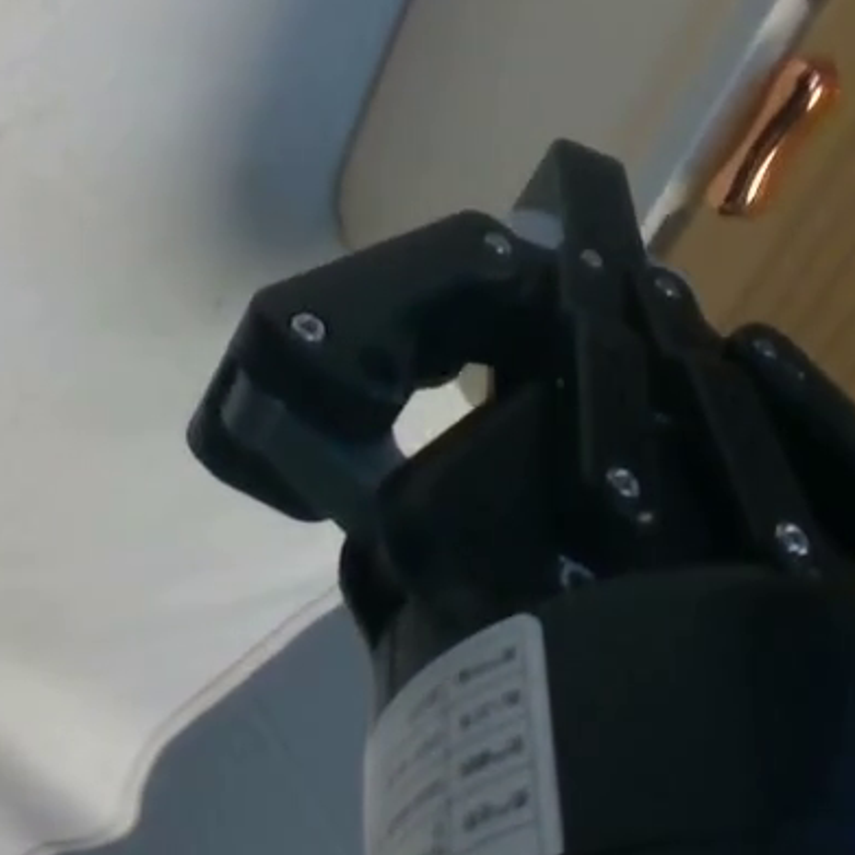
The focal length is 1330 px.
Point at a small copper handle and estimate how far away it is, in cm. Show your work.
Pixel: (799, 92)
Endpoints: (721, 214), (821, 59)
Span in pixels = √((821 - 721)² + (214 - 59)²) = 184 px
Real span ≈ 4.4 cm
Depth = focal length · real span / span in pixels = 1330 · 4.4 / 184 = 31.8 cm
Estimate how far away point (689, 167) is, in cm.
34.3
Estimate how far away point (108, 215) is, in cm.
43.4
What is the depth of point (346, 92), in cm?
45.5
